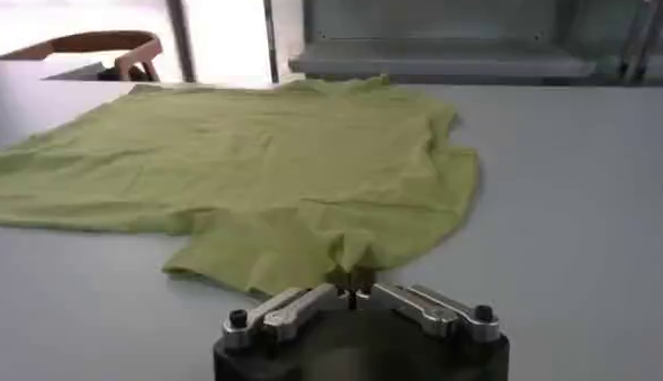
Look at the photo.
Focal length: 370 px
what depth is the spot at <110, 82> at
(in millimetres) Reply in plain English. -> Its depth is about 720 mm.
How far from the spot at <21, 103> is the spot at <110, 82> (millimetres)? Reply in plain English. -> They're about 149 mm apart.
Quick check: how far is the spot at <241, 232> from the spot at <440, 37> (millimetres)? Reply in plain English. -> About 1392 mm.
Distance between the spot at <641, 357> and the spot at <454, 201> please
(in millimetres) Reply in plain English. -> Just about 156 mm.
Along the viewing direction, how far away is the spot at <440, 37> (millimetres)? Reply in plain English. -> About 1426 mm.
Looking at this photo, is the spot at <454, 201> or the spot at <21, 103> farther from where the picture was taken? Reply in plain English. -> The spot at <21, 103> is farther.
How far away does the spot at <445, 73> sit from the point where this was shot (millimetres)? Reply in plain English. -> Roughly 1102 mm from the viewpoint.
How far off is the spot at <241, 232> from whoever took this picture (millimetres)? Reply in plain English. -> Estimated at 275 mm.
